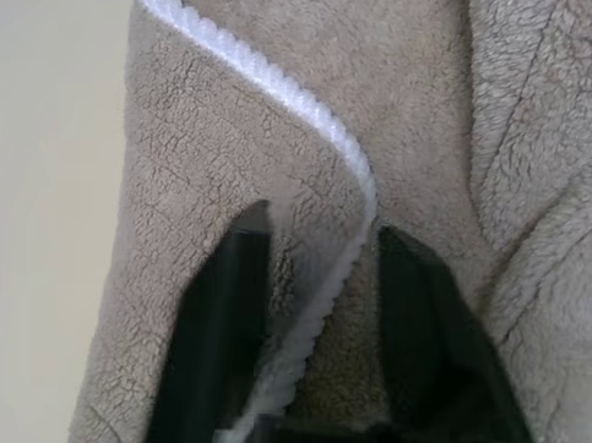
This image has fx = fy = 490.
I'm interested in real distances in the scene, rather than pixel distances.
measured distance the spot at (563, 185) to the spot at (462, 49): 0.054 m
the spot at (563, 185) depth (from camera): 0.121 m
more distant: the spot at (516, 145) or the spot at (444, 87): the spot at (444, 87)
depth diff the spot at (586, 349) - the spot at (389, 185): -0.033 m
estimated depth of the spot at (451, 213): 0.138 m
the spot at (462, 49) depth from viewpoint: 0.147 m
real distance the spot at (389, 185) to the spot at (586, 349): 0.064 m
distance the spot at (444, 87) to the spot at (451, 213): 0.040 m
